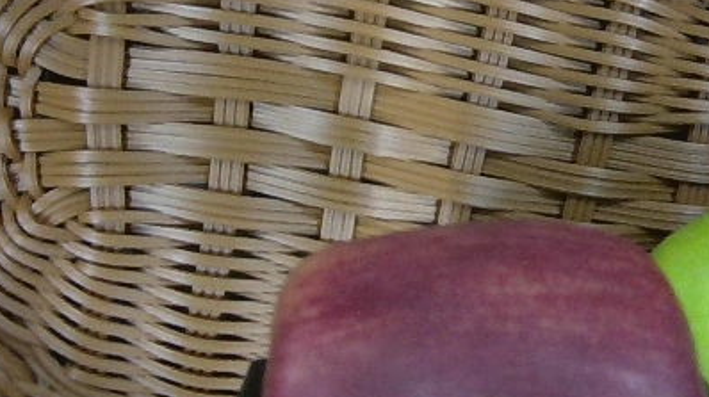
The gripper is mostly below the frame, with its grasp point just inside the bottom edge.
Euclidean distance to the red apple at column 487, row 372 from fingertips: 31 millimeters
